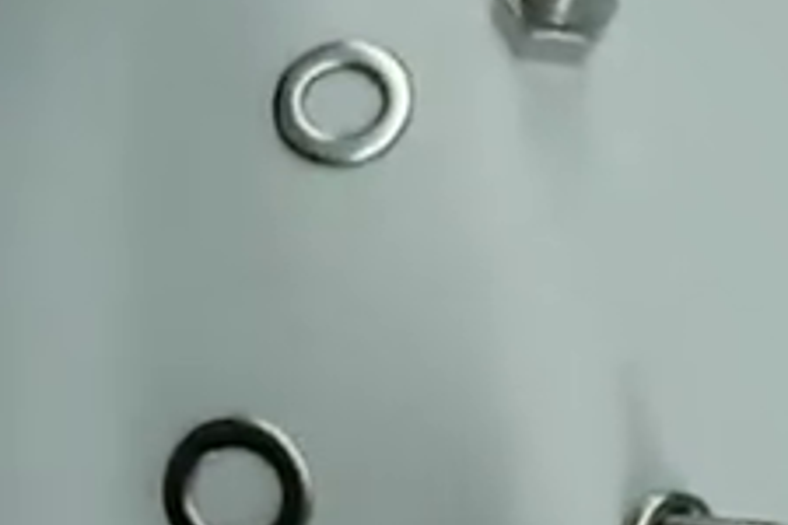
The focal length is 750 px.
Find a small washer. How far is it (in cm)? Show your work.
Location: (365, 57)
Edges: (274, 105), (411, 105)
Span in pixels = 411 - 274 = 137 px
Physical span ~ 3.5 cm
Distance from the camera = focal length * physical span / span in pixels = 750 * 3.5 / 137 = 19.2 cm
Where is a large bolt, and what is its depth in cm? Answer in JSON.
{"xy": [551, 5], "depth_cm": 17.3}
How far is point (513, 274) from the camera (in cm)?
17.5
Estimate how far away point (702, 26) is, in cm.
19.5
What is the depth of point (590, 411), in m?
0.168
